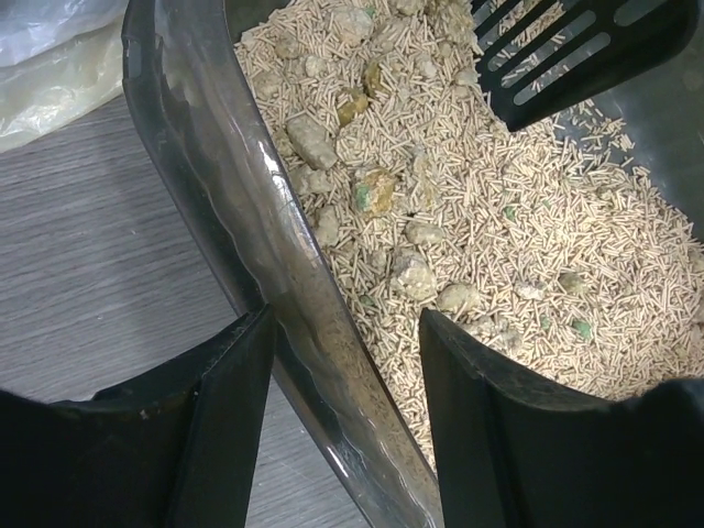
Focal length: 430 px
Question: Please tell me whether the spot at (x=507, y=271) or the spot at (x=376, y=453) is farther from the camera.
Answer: the spot at (x=507, y=271)

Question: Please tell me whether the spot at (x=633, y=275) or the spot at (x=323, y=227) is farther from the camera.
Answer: the spot at (x=633, y=275)

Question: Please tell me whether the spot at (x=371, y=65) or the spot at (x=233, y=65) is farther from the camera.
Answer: the spot at (x=371, y=65)

